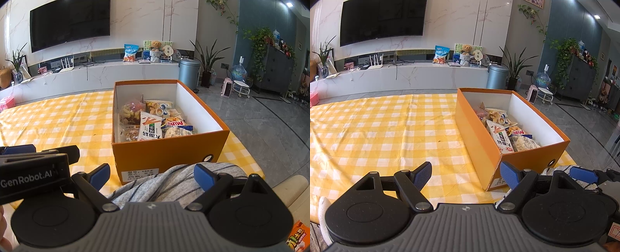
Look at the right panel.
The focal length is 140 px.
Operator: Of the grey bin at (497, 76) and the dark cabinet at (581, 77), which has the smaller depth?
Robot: The grey bin
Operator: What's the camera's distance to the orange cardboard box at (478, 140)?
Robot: 306 millimetres
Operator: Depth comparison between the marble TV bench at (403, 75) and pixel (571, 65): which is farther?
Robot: Pixel (571, 65)
